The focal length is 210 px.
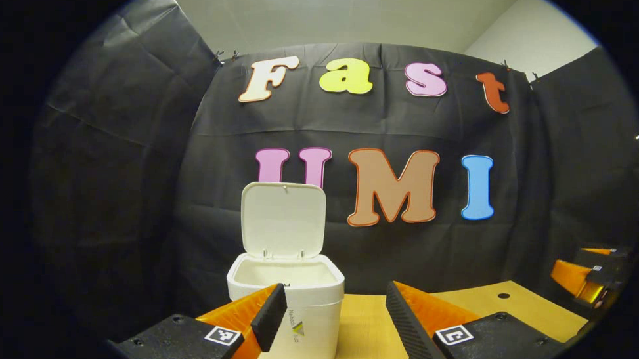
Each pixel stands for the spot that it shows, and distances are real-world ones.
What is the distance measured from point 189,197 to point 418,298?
100.2 cm

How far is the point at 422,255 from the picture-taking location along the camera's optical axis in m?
0.641

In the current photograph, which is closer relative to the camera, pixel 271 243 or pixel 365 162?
pixel 271 243

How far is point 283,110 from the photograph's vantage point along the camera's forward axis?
0.806m

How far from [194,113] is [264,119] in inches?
17.38

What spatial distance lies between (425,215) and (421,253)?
0.535 ft

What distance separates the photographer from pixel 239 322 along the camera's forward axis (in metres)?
0.079

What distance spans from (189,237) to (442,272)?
1.120 m

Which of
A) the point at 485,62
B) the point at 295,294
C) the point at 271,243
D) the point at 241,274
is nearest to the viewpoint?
the point at 295,294

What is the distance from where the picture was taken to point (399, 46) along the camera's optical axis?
0.752 meters

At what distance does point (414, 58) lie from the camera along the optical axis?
0.722 m

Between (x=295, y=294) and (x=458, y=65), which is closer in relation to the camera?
(x=295, y=294)

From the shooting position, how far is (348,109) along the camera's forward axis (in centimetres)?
75.1

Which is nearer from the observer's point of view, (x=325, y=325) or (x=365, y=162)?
(x=325, y=325)

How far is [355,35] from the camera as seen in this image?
146.0 cm

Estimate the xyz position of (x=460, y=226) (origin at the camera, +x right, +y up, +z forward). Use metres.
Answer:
(0.511, -0.191, 0.611)

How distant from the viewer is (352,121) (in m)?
0.736

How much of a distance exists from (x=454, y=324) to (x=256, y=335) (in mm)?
102

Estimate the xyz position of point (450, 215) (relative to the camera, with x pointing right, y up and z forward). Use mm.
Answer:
(466, -145, 628)

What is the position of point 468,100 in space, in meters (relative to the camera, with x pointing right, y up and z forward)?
(0.602, 0.382, 0.636)

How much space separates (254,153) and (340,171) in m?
0.358

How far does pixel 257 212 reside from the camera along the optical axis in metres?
0.430

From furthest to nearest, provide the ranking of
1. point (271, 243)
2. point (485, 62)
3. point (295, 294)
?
1. point (485, 62)
2. point (271, 243)
3. point (295, 294)
